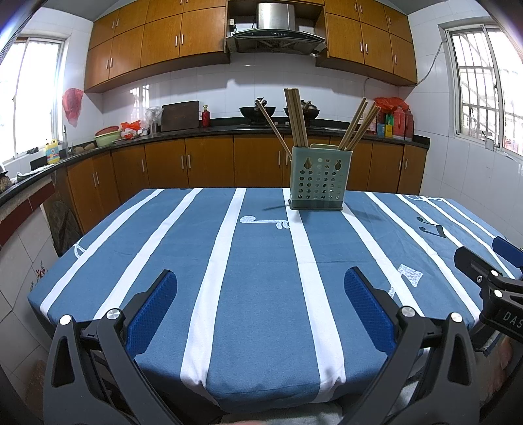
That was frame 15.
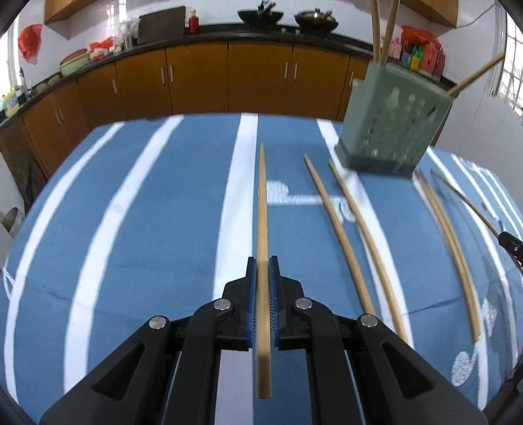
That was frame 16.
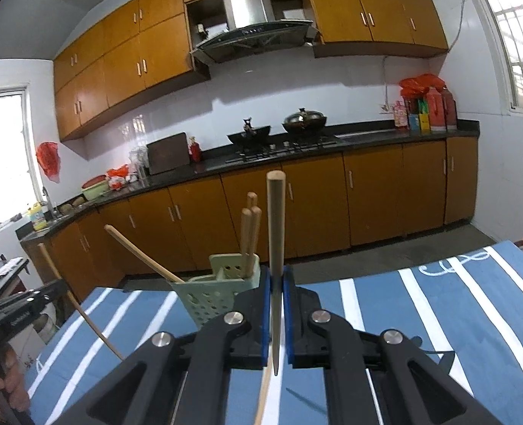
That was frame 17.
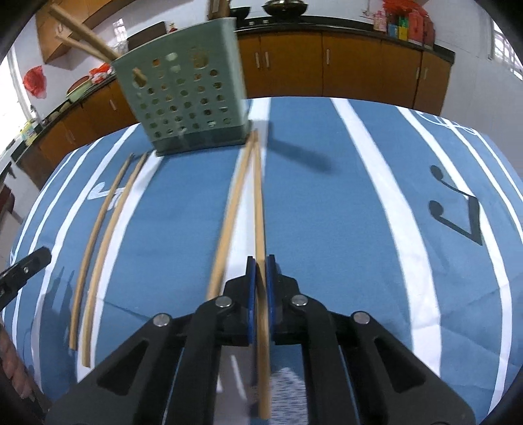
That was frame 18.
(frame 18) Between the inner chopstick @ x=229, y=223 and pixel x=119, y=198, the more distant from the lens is pixel x=119, y=198.
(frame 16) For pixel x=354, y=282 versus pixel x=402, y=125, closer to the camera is pixel x=354, y=282.
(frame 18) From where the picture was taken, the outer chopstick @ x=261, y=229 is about 151 mm away.
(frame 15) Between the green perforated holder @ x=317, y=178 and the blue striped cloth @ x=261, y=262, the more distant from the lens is the green perforated holder.
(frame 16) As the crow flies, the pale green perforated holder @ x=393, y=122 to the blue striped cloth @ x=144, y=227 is 298 mm.
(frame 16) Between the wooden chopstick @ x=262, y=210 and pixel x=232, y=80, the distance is 1263 mm.
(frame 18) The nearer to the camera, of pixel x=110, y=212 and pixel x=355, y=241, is pixel x=355, y=241.
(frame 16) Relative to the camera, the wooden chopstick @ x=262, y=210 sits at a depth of 163 mm.
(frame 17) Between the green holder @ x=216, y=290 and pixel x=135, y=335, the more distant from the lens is pixel x=135, y=335.
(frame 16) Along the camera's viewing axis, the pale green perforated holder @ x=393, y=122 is 199 mm out.
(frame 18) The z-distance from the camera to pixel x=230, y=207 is 166 mm.
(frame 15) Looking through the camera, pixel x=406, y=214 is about 451 mm away.
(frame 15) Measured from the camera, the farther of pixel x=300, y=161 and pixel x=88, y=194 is pixel x=88, y=194.
